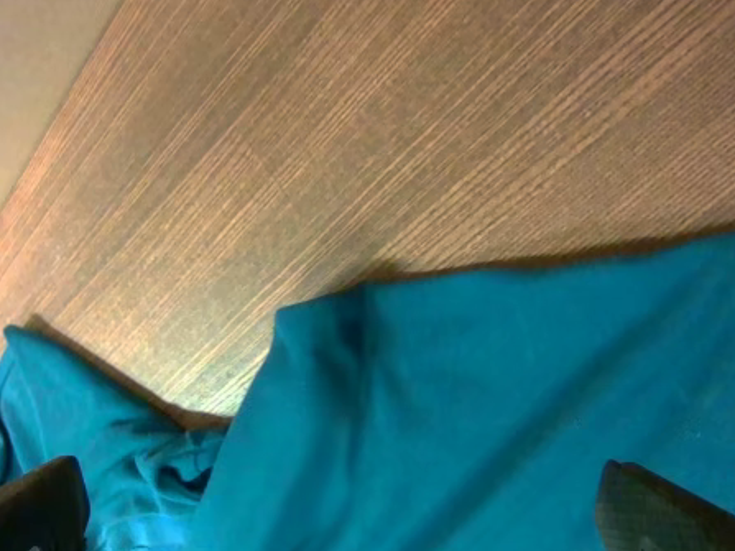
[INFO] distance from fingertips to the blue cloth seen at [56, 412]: 35.9 cm
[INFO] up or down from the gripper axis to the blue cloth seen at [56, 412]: down
